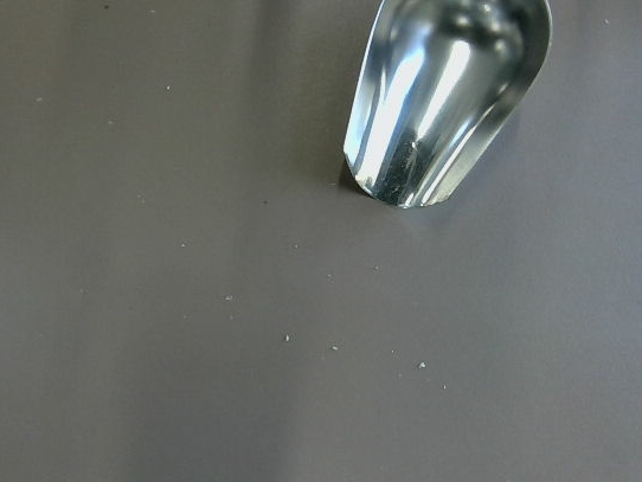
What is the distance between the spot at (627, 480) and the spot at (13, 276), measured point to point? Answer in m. roughly 0.382 m
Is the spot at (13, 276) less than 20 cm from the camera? nope
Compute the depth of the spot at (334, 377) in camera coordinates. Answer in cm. roughly 32.5 cm
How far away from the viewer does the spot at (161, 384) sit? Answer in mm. roughly 325 mm
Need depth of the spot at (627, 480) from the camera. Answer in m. roughly 0.317 m
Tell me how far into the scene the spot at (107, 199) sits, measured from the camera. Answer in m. roughly 0.337 m
